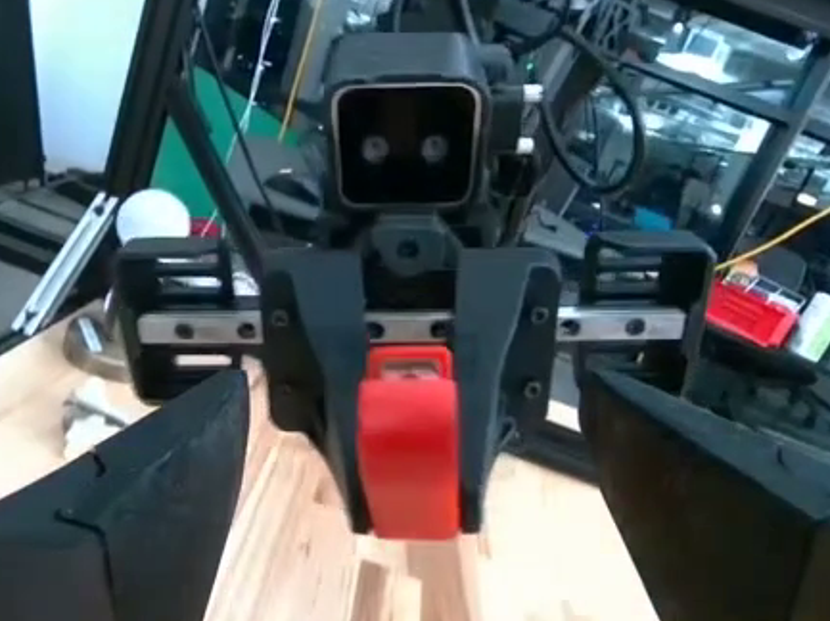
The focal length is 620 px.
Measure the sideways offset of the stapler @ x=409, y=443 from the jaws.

3 mm left

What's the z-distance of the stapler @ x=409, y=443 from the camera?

112 mm

